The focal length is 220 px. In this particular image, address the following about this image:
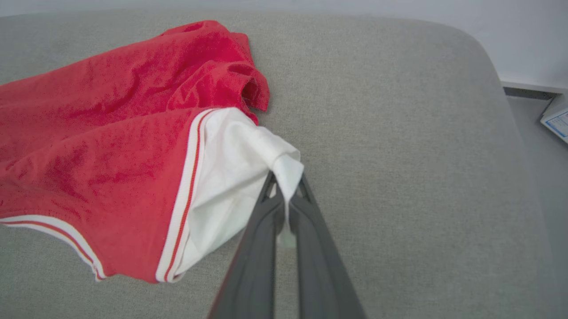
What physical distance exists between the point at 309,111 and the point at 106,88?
0.248m

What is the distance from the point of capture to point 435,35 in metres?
0.336

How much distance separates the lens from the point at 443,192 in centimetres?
23.0

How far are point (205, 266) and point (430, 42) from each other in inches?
17.04

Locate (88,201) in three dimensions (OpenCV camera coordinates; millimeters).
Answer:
(-177, 41, 190)

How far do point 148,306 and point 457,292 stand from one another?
29.9 centimetres

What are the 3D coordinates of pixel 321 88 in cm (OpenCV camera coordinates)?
(5.0, -8.8, 27.9)

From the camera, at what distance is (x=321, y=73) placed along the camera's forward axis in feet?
0.949

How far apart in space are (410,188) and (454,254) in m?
0.076

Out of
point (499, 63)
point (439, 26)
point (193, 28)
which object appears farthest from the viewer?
point (499, 63)

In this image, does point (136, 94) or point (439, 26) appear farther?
point (439, 26)

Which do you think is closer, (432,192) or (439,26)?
(432,192)

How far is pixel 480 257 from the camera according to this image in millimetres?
209

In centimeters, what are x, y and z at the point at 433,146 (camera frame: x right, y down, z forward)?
(17.7, -1.2, 25.0)

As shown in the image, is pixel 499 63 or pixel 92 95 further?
pixel 499 63

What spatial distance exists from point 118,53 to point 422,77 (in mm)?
394

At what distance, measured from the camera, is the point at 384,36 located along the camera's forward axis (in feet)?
1.072

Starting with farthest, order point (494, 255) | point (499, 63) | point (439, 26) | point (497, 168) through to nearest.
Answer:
point (499, 63) > point (439, 26) > point (497, 168) > point (494, 255)

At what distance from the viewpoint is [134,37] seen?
1.080 feet

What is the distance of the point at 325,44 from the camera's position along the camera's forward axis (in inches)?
12.42

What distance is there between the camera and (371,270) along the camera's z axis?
0.210 meters

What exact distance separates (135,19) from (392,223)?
488 millimetres

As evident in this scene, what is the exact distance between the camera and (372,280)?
20.7 centimetres
